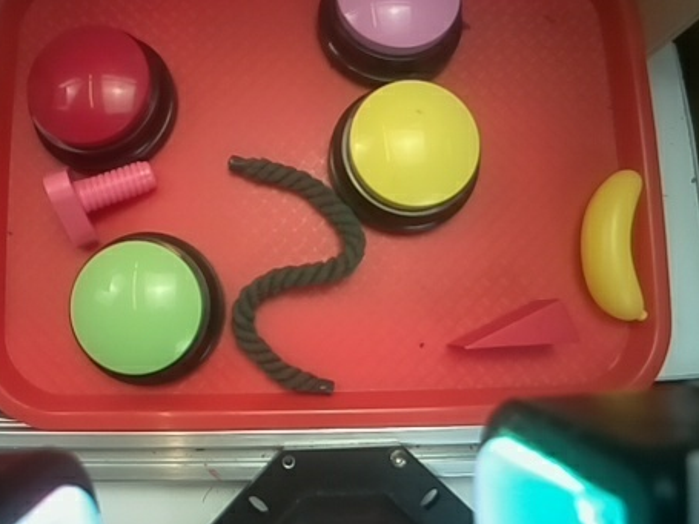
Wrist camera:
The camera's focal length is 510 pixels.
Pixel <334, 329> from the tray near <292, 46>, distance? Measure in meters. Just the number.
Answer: 0.174
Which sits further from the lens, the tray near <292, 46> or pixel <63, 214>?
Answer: tray near <292, 46>
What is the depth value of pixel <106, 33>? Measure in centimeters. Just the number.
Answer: 26.9
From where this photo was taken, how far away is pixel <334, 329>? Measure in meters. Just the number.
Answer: 0.294
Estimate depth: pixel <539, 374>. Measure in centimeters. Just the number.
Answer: 30.6
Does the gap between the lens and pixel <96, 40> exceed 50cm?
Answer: Nope
